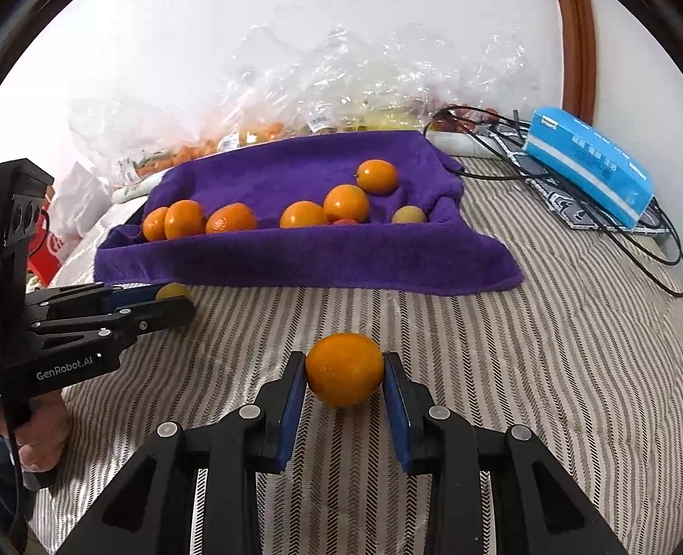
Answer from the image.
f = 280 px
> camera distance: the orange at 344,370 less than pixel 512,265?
yes
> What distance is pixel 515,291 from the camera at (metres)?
0.153
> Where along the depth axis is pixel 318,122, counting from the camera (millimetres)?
347
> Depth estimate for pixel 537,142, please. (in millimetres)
219
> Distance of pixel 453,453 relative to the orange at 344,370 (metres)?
0.054
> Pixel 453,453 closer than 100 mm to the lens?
yes
